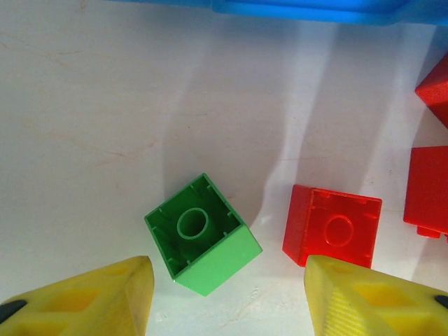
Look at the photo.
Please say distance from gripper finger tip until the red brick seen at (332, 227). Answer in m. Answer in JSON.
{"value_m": 0.049}
